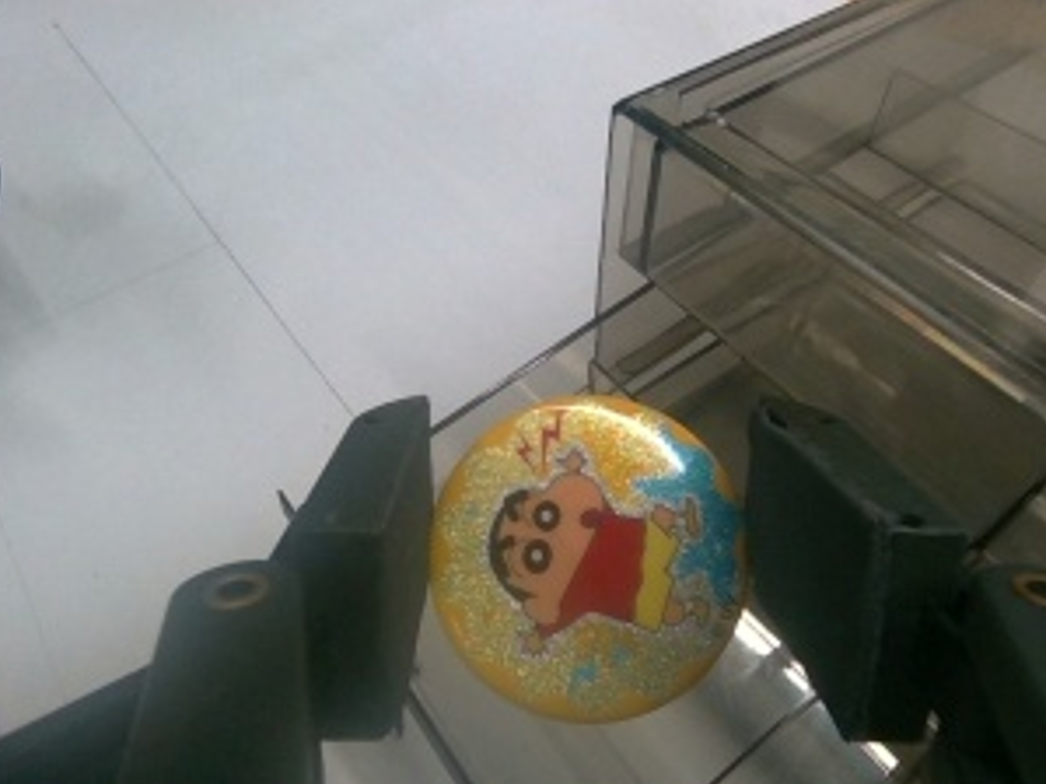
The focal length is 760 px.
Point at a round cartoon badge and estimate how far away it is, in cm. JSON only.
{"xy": [589, 565], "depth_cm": 8.5}
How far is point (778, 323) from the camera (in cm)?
12.0
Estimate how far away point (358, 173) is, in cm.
28.3
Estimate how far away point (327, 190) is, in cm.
27.8
